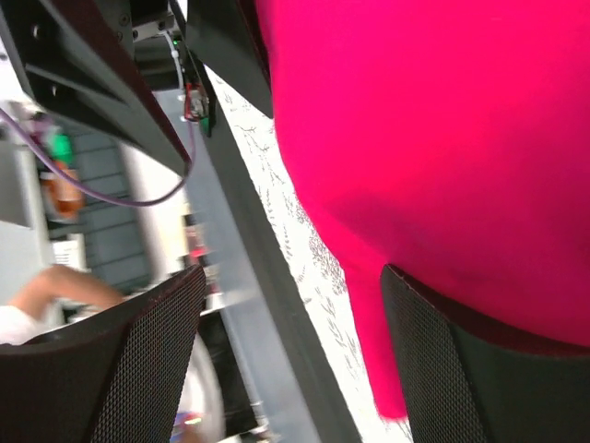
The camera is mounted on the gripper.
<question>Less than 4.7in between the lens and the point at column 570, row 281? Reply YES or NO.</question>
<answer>YES</answer>
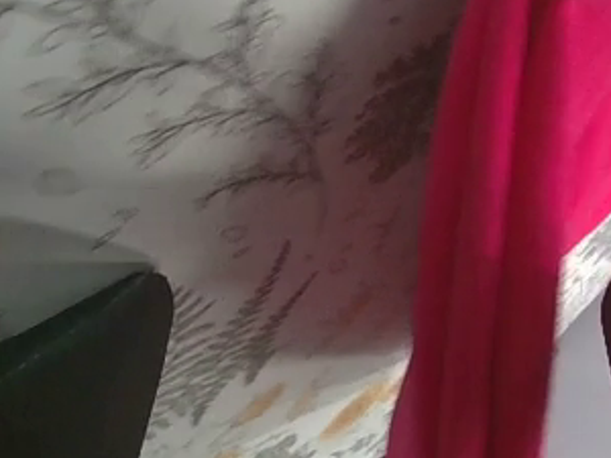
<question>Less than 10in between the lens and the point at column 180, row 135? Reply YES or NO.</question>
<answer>YES</answer>
